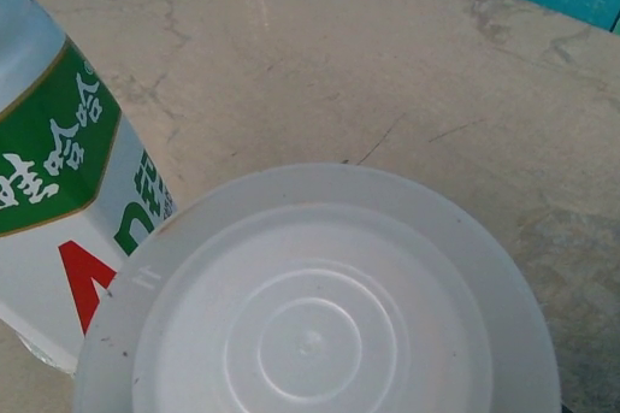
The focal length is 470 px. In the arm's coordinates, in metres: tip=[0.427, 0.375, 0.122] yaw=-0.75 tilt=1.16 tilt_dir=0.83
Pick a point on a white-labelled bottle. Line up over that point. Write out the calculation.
White-labelled bottle: at (21, 158)
Going straight down, the gripper lands at: (328, 376)
Gap right in the picture ~ -0.060 m
Gap up in the picture ~ 0.034 m
Picture right, in the arm's axes = (cos(yaw), sin(yaw)) = (cos(-0.75), sin(-0.75)) = (0.732, -0.682)
Picture up, in the arm's axes = (-sin(yaw), cos(yaw)) = (0.682, 0.732)
Move = gap right * picture right + gap up * picture up = -0.060 * (0.732, -0.682) + 0.034 * (0.682, 0.732) = (-0.021, 0.066) m
Target = tip + move = (0.427, 0.375) + (-0.021, 0.066) = (0.406, 0.441) m
Length of the move = sqrt((-0.021)**2 + 0.066**2) = 0.069 m
Lined up before the move (within 0.02 m)? 0.069 >= 0.02, so no
